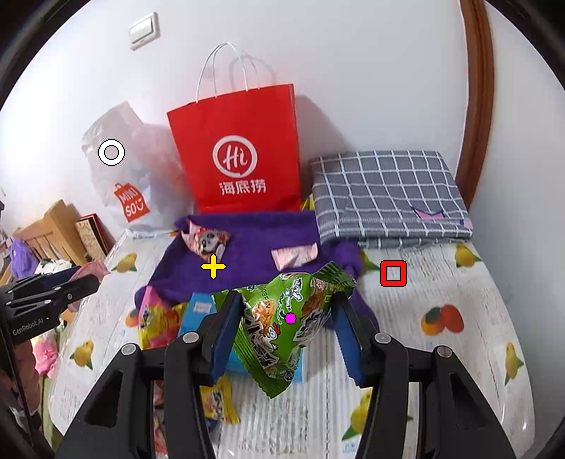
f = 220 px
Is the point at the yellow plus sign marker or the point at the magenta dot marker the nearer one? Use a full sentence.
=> Of the two, the point at the yellow plus sign marker and the point at the magenta dot marker, the one nearest the camera is the point at the magenta dot marker.
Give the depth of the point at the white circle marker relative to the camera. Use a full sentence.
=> The range from the camera to the point at the white circle marker is 11.5 inches.
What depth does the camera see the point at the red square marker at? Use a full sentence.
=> The point at the red square marker has a depth from the camera of 12.9 inches.
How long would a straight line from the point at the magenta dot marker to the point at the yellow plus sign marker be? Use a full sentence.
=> A string stretched from the point at the magenta dot marker to the point at the yellow plus sign marker would measure 12.2 inches.
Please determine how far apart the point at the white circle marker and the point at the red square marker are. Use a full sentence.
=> Going straight from the point at the white circle marker to the point at the red square marker covers 22.3 inches.
